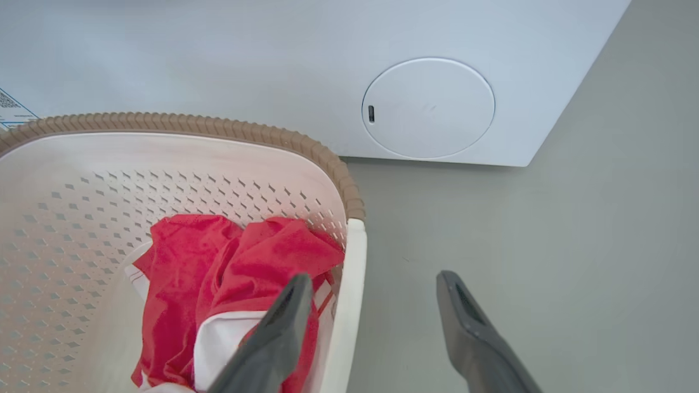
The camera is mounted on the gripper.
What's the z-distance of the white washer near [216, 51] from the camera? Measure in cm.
22.8 centimetres

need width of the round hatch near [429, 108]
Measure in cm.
10.9 centimetres

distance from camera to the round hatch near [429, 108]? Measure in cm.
25.6 centimetres

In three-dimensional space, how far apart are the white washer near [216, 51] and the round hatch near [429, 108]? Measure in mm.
170 millimetres

